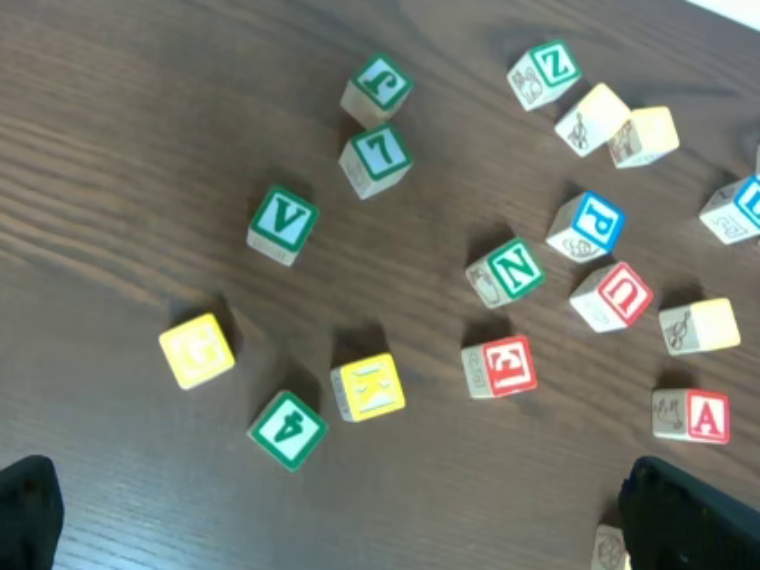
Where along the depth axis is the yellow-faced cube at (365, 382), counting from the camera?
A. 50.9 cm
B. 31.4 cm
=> B. 31.4 cm
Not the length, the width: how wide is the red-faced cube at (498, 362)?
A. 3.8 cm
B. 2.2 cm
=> A. 3.8 cm
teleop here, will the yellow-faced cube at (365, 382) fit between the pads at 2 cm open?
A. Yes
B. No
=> B. No
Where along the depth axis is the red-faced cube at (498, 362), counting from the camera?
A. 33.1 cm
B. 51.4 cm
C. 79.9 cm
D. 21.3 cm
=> A. 33.1 cm
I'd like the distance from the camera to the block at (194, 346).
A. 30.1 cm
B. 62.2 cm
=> A. 30.1 cm
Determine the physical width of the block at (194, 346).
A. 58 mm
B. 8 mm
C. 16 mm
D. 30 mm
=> D. 30 mm
